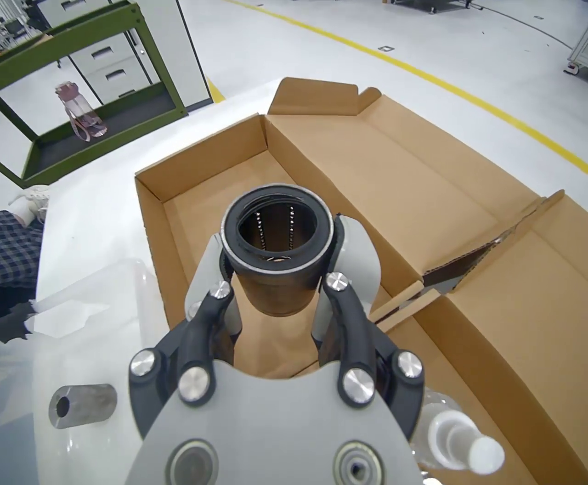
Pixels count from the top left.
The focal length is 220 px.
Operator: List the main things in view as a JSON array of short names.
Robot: ["gripper", "dark hollow cylinder", "cardboard box", "clear plastic bin", "grey metal cylinder", "clear bottle with white cap", "green-framed cart", "pink bottle", "white table", "yellow floor line"]
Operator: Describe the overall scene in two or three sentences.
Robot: A two-fingered gripper holds a dark, hollow cylindrical part above an open cardboard box on a white table. A clear plastic bin with a grey metal cylinder is on the left, and a clear bottle with a white cap is at the lower right. Behind the table are a green-framed cart with a pink bottle on it and a pale floor with a yellow line.
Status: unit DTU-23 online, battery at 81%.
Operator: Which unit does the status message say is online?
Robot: DTU-23
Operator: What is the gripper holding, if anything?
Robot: A dark, hollow cylindrical part
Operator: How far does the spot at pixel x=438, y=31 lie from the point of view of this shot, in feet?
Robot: approximately 6.9 feet
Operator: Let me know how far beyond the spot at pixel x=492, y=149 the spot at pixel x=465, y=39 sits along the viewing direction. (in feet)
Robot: approximately 2.7 feet
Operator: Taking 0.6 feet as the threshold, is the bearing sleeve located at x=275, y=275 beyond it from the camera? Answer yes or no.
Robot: no
